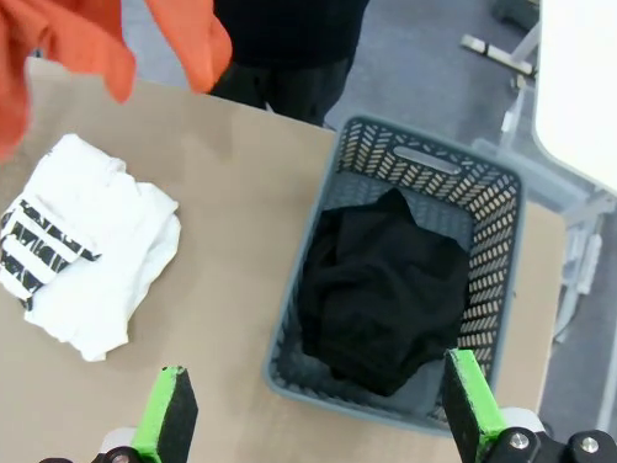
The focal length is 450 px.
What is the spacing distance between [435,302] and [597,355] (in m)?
1.463

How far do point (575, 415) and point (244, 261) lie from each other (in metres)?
1.467

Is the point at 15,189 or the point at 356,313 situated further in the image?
the point at 15,189

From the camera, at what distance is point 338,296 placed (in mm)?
417

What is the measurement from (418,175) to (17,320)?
0.550 m

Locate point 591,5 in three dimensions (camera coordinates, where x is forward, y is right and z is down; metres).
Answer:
(0.788, 0.637, -0.534)

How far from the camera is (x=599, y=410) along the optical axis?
1.345m

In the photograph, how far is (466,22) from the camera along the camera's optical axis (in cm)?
183.8

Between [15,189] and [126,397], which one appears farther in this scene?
[15,189]

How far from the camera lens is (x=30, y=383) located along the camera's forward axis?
18.44 inches

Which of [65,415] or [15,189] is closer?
[65,415]

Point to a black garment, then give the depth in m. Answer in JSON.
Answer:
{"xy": [382, 294], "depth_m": 0.399}

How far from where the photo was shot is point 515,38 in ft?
6.035

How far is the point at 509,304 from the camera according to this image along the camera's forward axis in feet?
1.367

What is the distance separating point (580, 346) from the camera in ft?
4.662

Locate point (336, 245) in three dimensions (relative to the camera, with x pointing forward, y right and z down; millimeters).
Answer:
(442, 28, 14)

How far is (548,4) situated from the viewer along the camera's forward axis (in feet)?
2.497

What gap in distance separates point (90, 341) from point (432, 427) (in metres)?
0.378
